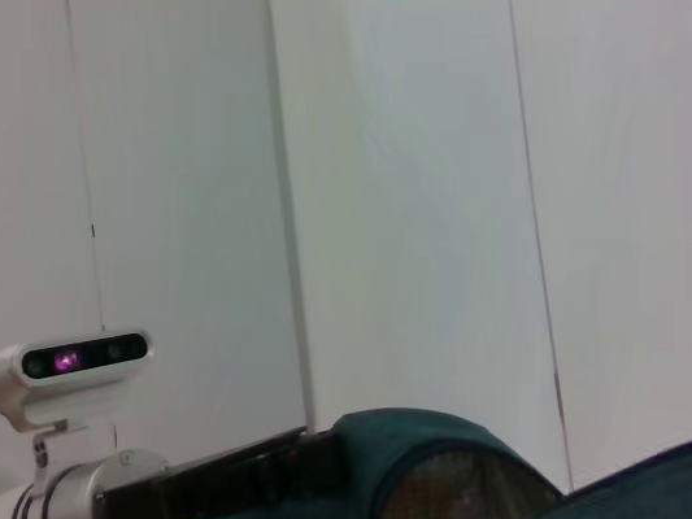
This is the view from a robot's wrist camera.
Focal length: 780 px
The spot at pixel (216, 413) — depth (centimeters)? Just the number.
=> 148.5
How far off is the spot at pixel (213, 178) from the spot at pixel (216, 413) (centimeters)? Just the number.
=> 44.2
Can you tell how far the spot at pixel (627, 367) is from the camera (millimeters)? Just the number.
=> 702
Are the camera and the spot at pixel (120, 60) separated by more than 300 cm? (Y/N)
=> N
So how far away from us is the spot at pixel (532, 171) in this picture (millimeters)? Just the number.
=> 781
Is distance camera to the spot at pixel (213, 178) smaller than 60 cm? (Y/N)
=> N
